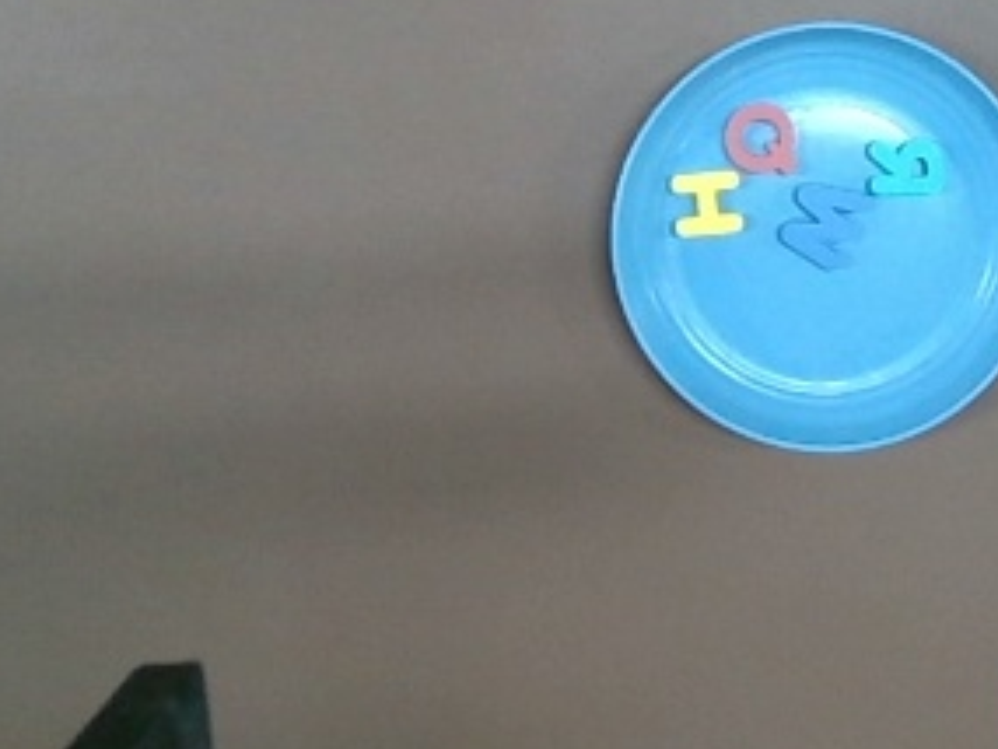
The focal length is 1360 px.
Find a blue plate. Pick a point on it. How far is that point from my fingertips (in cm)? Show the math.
Where the fingertips would meet: at (612, 674), depth ≈ 16.4 cm
Blue plate: at (828, 194), depth ≈ 62.7 cm
Forward = object depth - fingertip depth = 62.7 - 16.4 = 46.3 cm
Right of the fingertips ≈ 6.9 cm
Down from the fingertips ≈ -5.4 cm
Total distance = √(forward² + right² + down²) = √(46.3² + 6.9² + (-5.4)²) = 47.1 cm
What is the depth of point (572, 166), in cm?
63.7
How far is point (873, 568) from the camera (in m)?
0.649
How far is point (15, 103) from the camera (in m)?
0.644
